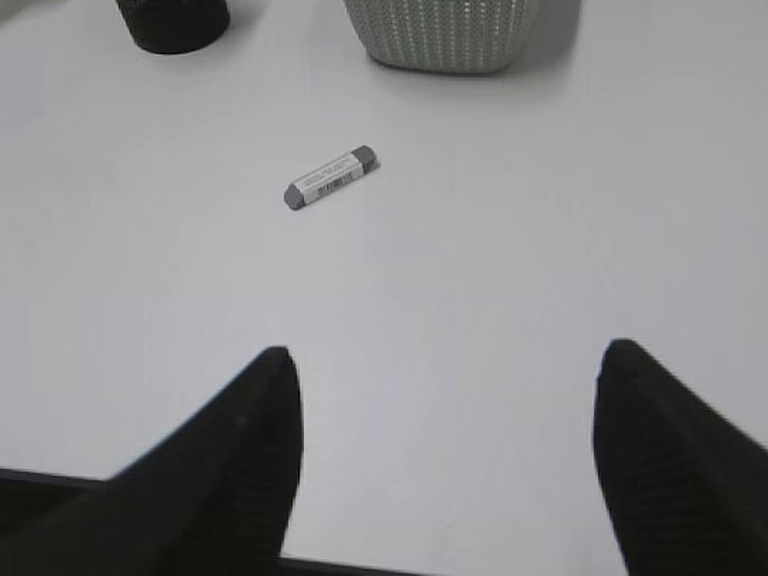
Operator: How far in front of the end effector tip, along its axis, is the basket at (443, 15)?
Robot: roughly 39.3 cm
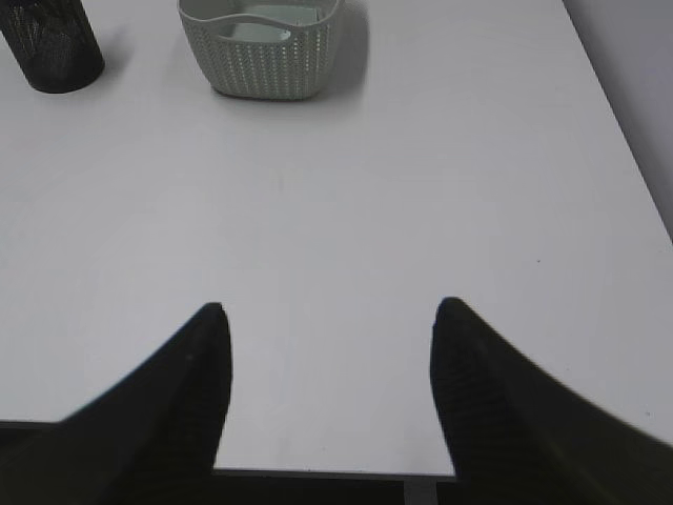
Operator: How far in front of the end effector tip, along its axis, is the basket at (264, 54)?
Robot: roughly 39.1 cm
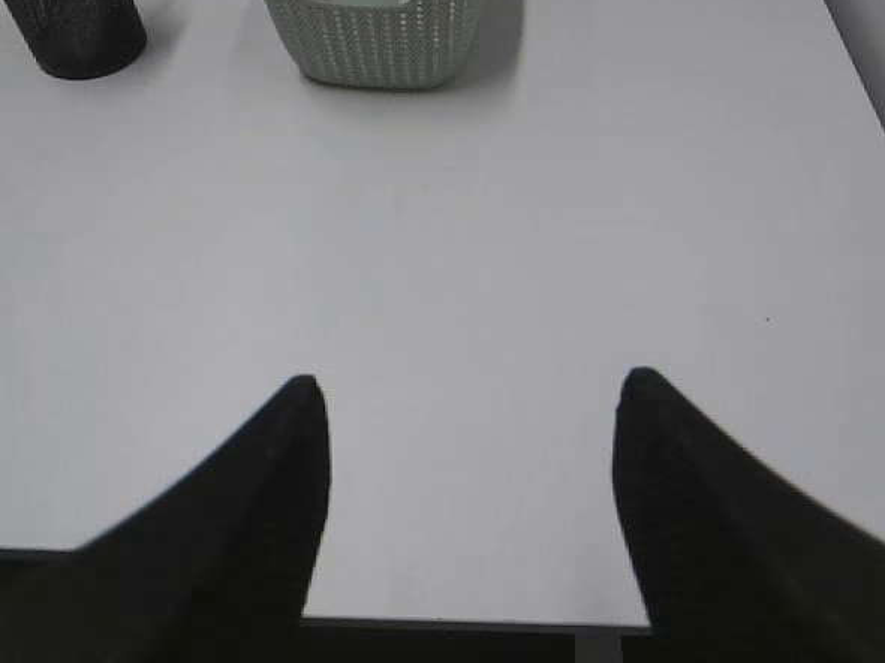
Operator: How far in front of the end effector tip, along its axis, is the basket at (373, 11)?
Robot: roughly 38.5 cm
